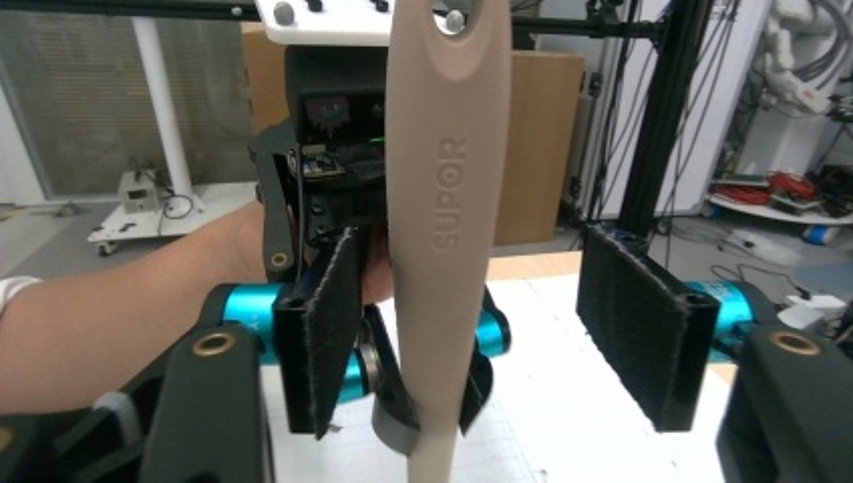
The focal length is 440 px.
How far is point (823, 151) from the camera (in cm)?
265.8
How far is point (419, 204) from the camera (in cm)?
8.3
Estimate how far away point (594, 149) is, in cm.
206.7
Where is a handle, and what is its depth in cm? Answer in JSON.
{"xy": [443, 202], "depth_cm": 8.2}
